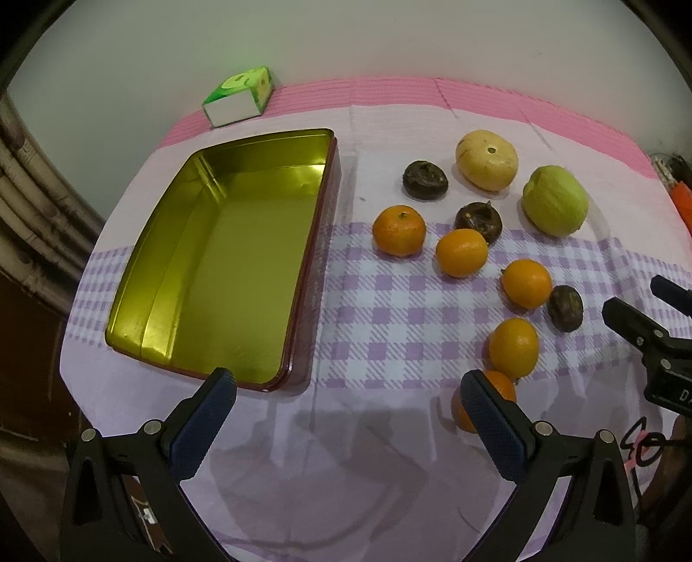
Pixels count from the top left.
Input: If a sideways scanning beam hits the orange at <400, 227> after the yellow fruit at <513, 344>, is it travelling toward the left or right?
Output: left
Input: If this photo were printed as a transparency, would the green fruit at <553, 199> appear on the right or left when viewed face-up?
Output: right
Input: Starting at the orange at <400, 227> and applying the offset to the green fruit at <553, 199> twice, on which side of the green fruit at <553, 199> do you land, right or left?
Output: right
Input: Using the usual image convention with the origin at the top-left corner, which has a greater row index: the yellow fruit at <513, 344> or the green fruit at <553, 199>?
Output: the yellow fruit
